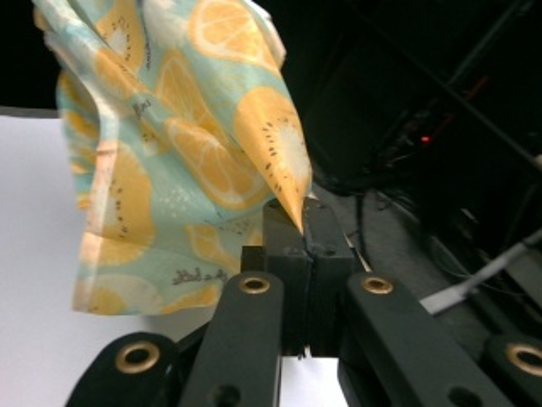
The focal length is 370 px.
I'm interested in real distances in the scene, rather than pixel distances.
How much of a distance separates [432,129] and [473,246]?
64.9 centimetres

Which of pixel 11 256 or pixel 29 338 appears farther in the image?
pixel 11 256

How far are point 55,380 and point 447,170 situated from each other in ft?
6.033

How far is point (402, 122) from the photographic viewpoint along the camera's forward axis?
64.90 inches

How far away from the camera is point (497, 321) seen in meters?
1.668

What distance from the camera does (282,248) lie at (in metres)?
0.081

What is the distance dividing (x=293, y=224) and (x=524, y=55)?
200.5 centimetres

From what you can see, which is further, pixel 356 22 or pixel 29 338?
pixel 356 22

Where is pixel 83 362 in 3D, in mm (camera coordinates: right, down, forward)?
(-155, 131, 299)

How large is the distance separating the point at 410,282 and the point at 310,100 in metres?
0.903

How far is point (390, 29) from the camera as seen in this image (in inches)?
54.63

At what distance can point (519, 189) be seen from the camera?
166.5 centimetres

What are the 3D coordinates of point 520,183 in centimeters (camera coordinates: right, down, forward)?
(111.4, -8.7, 165.9)

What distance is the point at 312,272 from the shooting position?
0.081m

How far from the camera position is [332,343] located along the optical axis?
0.270ft

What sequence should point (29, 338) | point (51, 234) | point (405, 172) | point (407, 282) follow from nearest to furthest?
1. point (29, 338)
2. point (51, 234)
3. point (407, 282)
4. point (405, 172)

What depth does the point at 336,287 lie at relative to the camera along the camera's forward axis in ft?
0.260

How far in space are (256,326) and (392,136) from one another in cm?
175.6

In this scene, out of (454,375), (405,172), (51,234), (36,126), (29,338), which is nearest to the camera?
(454,375)

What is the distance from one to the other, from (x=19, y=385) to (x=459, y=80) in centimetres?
198.1

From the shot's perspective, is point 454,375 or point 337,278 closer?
point 454,375

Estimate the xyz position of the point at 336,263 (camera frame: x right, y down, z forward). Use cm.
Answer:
(1.4, 1.3, 7.8)

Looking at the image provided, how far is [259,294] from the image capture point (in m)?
0.069
